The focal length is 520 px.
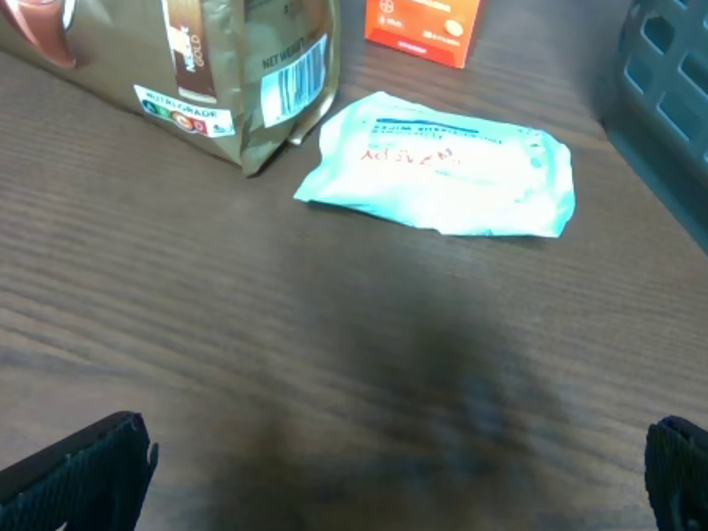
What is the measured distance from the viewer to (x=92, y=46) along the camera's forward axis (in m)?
0.234

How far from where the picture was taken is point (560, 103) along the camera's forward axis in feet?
1.012

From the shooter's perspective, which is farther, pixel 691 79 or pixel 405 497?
pixel 691 79

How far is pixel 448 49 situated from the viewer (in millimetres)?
314

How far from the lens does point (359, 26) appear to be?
1.122 ft

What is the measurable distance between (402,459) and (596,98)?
257 millimetres

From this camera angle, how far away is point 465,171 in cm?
23.1

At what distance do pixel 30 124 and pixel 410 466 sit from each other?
0.828ft

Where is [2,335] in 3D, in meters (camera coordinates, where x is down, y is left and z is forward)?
(0.027, 0.136, 0.211)

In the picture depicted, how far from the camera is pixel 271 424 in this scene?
0.195 metres

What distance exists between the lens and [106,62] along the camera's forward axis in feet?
0.777

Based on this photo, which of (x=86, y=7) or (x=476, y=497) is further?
(x=86, y=7)

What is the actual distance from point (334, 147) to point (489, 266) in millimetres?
94

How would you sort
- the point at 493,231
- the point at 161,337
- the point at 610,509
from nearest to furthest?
the point at 610,509 → the point at 161,337 → the point at 493,231

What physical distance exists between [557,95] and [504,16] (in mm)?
88

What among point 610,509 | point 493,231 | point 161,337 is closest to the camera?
point 610,509

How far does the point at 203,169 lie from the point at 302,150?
0.051m

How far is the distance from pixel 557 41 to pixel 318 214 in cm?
22.7

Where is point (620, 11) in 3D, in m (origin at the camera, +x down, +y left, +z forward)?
(-0.195, -0.205, 0.374)

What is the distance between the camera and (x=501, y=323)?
22.1 cm

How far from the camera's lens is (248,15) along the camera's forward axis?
0.649 ft

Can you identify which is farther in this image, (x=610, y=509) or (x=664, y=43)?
(x=664, y=43)

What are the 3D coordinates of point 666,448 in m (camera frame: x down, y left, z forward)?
(0.032, -0.054, 0.084)
